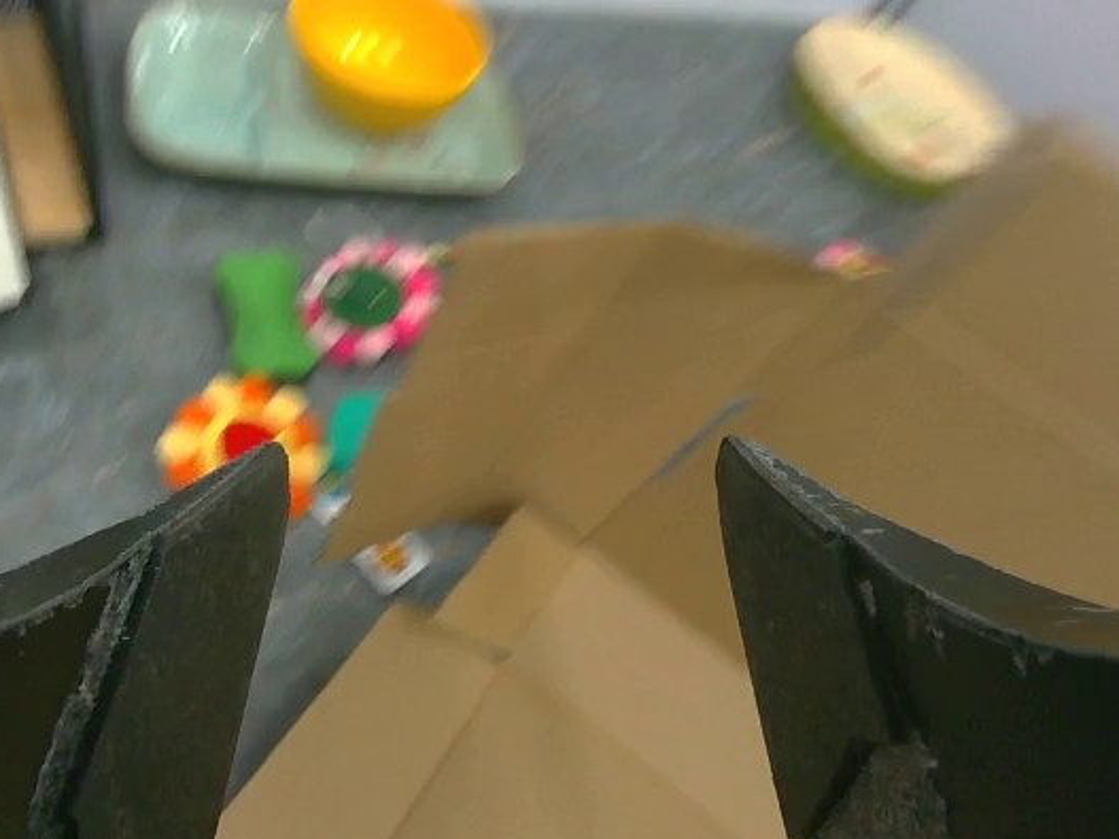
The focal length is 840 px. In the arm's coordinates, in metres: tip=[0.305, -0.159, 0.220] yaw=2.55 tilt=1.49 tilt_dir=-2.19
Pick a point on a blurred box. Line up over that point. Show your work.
Blurred box: pixel (967, 432)
Spot straight below the gripper: (344, 709)
Gap right in the picture ~ 0.154 m
Gap up in the picture ~ 0.053 m
Picture right, in the arm's axes = (cos(yaw), sin(yaw)) = (cos(2.55), sin(2.55)) = (-0.830, 0.558)
Picture up, in the arm's axes = (-sin(yaw), cos(yaw)) = (-0.558, -0.830)
Move = gap right * picture right + gap up * picture up = 0.154 * (-0.830, 0.558) + 0.053 * (-0.558, -0.830) = (-0.157, 0.042) m
Target = tip + move = (0.305, -0.159) + (-0.157, 0.042) = (0.148, -0.117) m
Length of the move = sqrt((-0.157)**2 + 0.042**2) = 0.163 m
Lined up before the move (within 0.02 m)? 0.163 >= 0.02, so no
